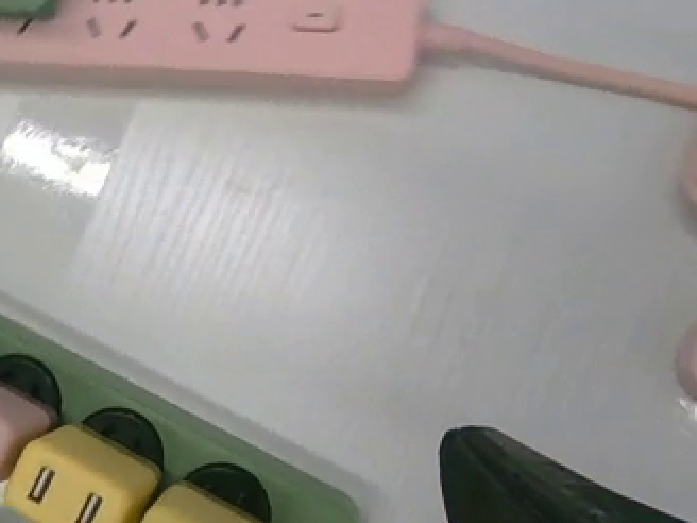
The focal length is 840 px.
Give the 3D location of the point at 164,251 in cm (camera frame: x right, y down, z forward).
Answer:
(-7.5, -0.4, 33.6)

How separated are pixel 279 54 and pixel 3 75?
121 millimetres

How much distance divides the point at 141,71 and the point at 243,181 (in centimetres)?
5.9

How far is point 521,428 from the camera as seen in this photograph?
13.01 inches

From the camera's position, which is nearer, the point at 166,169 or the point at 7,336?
the point at 7,336

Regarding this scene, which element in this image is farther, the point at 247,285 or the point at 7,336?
the point at 247,285

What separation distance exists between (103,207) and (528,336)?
17.7cm

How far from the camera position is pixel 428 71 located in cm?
34.6

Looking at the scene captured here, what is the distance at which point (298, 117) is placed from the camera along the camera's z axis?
1.125ft

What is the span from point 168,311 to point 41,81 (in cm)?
11.0

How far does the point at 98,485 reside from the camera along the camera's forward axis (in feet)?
0.83

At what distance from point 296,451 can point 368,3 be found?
0.17 meters

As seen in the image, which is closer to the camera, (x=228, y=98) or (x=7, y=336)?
(x=7, y=336)

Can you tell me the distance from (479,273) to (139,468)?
0.15 meters

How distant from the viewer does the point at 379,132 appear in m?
0.34

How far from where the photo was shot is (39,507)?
0.25 meters

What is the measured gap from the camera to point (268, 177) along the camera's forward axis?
340 mm

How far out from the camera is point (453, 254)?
0.34 meters

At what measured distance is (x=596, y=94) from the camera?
1.133 ft

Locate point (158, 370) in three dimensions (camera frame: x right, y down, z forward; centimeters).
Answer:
(-7.7, 4.4, 33.1)

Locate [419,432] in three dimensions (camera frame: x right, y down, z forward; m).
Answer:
(0.027, 0.067, 0.330)
